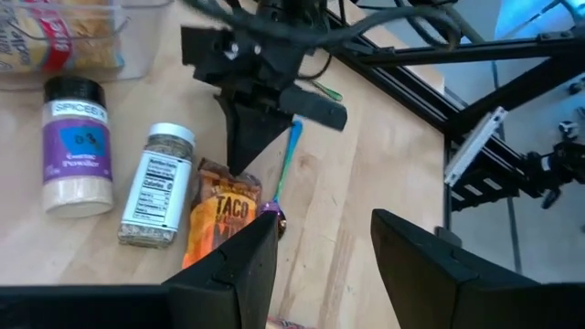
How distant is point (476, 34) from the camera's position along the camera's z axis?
0.644 m

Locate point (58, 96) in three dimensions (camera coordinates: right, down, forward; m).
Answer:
(-0.190, -0.057, 0.235)

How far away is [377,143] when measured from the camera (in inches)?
18.35

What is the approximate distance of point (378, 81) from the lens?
1.692 ft

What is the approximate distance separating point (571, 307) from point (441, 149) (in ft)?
1.860

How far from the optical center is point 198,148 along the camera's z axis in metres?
0.322

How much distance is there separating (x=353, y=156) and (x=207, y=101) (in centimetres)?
21.3

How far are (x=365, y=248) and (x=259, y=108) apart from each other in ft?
0.741

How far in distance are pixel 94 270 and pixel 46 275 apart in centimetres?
3.1

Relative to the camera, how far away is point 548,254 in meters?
2.222

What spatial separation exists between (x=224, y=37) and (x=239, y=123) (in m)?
0.083

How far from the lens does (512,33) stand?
3276 mm

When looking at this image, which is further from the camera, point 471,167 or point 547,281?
point 547,281

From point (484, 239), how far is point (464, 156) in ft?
5.830

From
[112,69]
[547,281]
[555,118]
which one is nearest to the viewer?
[112,69]

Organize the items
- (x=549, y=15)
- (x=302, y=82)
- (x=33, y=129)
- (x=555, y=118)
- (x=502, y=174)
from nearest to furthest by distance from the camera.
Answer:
1. (x=33, y=129)
2. (x=302, y=82)
3. (x=502, y=174)
4. (x=555, y=118)
5. (x=549, y=15)

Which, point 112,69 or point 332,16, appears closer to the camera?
point 112,69

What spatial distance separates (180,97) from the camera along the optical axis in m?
0.335

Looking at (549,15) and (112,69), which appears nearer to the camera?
(112,69)

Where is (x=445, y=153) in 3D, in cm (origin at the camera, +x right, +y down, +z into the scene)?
(28.0, -2.7, 54.8)

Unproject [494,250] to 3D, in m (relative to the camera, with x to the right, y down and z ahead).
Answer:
(1.308, 0.547, 1.925)

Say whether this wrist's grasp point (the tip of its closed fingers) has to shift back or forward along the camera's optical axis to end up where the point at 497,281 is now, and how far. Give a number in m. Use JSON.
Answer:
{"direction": "back", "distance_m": 0.052}

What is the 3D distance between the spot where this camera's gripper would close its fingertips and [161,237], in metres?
0.176

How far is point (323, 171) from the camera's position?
15.41 inches

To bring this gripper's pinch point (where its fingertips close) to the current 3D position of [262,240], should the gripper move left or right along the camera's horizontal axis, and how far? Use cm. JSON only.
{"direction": "left", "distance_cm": 1.9}

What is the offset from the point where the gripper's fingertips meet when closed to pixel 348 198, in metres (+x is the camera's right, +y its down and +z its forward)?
(0.061, 0.022, 0.284)

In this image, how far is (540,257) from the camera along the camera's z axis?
2.152m
